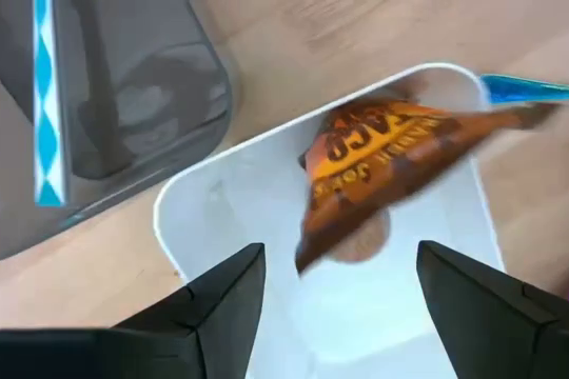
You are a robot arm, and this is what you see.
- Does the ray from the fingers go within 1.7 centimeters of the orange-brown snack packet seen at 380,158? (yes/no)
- No.
